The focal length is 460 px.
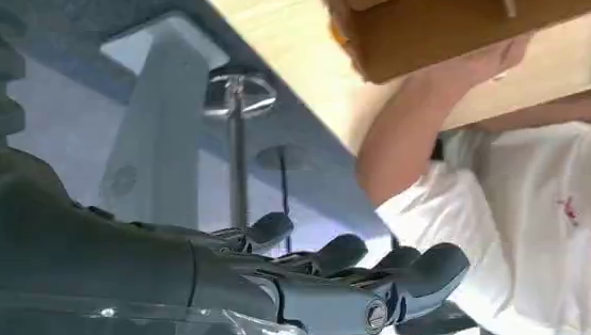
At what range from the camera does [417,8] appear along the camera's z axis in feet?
0.97

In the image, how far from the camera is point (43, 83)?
174.2 centimetres

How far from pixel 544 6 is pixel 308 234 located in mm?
3718

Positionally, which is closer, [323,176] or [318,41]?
[318,41]

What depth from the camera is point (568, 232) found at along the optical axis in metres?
0.68

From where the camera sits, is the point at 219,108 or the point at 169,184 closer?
the point at 169,184

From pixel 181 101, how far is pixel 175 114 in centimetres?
5.9

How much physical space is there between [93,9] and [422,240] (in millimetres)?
1244

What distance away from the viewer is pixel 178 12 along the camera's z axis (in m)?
1.47

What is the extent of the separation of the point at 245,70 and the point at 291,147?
693 millimetres

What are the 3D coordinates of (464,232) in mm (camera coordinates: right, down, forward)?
(255, 97, 680)

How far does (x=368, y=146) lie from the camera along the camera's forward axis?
2.141ft

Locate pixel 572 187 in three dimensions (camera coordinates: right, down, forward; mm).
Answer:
(439, 32, 698)

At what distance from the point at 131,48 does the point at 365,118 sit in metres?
1.17

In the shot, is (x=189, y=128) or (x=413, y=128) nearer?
(x=413, y=128)

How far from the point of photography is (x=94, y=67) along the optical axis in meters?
1.68

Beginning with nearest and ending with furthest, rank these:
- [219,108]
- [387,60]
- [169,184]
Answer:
1. [387,60]
2. [169,184]
3. [219,108]

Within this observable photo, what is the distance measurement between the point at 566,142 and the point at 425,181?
26.6 cm

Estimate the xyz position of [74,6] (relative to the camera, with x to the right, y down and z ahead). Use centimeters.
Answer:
(-66.0, -48.3, 141.2)

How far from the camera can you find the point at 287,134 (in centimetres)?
227.0

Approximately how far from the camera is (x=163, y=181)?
1.29m

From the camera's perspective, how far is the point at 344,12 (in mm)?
294

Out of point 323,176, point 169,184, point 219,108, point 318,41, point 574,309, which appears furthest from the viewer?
point 323,176
